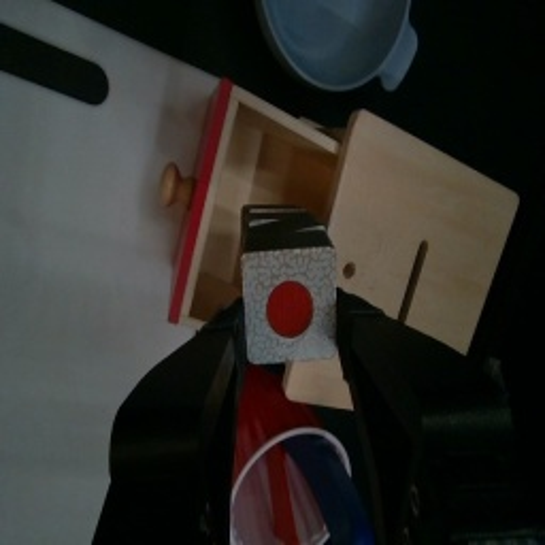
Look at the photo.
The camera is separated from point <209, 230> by 12 in.
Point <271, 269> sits 5 in from the camera.
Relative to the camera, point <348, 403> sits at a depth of 10 in.
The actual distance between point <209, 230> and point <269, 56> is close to 5 in.
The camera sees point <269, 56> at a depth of 11 in.
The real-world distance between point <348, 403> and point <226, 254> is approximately 6 in.
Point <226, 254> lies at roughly 12 in from the camera.
